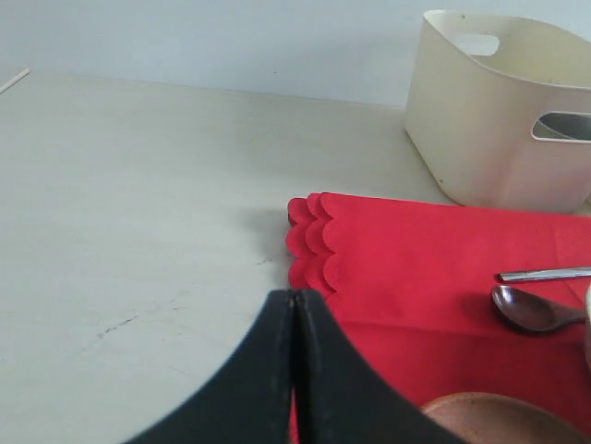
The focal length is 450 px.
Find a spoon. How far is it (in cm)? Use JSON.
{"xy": [534, 314], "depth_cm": 34.8}
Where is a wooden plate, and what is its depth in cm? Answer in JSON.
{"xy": [483, 418], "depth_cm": 27.7}
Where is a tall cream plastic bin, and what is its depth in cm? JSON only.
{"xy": [475, 106], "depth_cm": 42.5}
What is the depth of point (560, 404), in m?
0.30
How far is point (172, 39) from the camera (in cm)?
63.4
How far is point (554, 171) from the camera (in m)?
0.43
